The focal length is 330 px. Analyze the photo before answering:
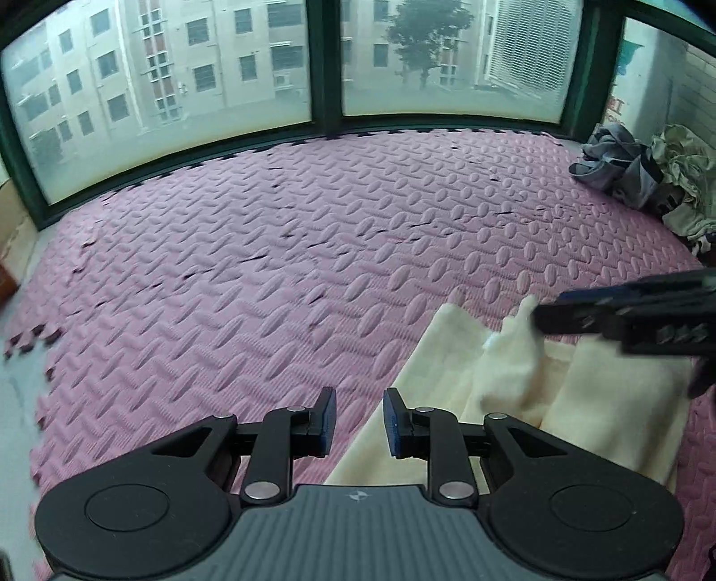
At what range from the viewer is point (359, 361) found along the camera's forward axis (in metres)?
0.23

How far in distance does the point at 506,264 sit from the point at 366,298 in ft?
0.48

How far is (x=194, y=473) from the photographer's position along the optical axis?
0.198 feet

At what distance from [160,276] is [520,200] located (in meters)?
0.44

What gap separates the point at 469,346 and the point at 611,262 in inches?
9.68

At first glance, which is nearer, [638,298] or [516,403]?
[638,298]

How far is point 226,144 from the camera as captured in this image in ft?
1.59

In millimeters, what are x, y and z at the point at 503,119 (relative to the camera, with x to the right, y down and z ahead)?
(315, -429, 590)

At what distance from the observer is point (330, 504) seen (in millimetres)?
54

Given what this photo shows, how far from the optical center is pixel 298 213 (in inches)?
13.83

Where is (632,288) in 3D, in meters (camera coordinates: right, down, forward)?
(0.157, -0.015, 0.144)

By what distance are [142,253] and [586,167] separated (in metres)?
0.65

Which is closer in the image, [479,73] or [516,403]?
[516,403]

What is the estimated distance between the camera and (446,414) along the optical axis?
0.10 meters

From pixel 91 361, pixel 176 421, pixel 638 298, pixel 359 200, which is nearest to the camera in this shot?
pixel 638 298

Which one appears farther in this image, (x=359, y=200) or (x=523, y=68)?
(x=523, y=68)

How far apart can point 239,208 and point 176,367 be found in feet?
0.69

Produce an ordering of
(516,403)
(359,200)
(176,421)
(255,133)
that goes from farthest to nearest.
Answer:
(255,133) → (359,200) → (176,421) → (516,403)

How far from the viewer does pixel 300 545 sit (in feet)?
0.14

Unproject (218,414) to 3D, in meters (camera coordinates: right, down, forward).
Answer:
(-0.097, 0.068, 0.206)

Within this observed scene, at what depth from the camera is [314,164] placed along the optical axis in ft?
1.41

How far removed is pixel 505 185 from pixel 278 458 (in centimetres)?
45.3

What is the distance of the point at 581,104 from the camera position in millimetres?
542
